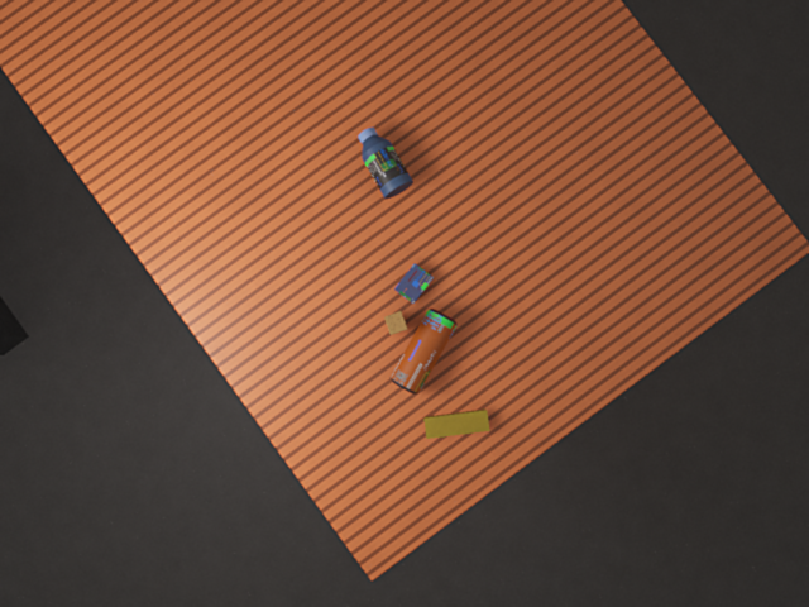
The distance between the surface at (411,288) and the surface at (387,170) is 0.194 metres.
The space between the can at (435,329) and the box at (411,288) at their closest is 0.025 metres.
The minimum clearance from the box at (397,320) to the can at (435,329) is 0.014 metres.
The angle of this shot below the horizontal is 87 degrees.
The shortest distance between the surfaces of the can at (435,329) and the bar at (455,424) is 0.042 metres.
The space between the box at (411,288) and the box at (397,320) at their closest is 0.023 metres.
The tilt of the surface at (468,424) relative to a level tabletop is 0 degrees.
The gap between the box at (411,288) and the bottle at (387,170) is 0.115 metres.
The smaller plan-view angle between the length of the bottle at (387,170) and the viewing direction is 29 degrees.
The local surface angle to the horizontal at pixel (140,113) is 0 degrees.
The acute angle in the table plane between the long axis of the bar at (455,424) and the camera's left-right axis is 7 degrees.
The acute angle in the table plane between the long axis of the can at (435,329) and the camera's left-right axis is 60 degrees.
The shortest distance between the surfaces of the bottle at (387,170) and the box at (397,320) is 0.187 metres.
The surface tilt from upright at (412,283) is 90 degrees.
